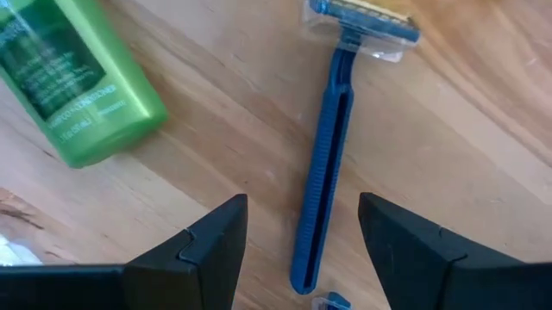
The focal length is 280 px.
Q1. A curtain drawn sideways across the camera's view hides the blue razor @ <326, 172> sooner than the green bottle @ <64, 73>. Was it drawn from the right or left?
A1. right

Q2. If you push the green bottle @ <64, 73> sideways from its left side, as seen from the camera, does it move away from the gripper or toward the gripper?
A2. toward the gripper

